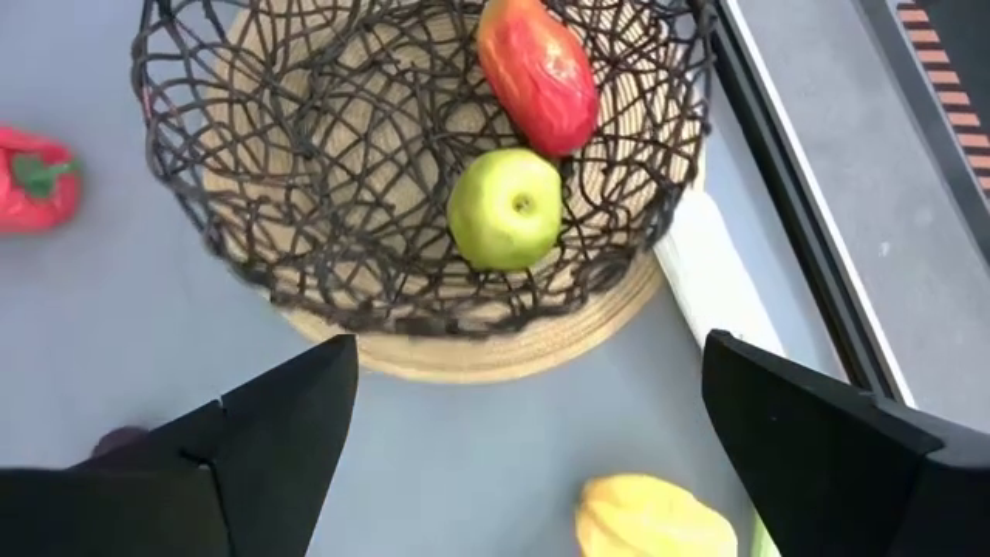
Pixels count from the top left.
**In image pixel coordinates, with x growing rightward, does the green apple have a larger x value than the red pepper @ <39, 169>?**
Yes

**Measuring each object's horizontal distance from the right edge of the image, which is farther, the green apple or the red pepper @ <39, 169>?**
The red pepper

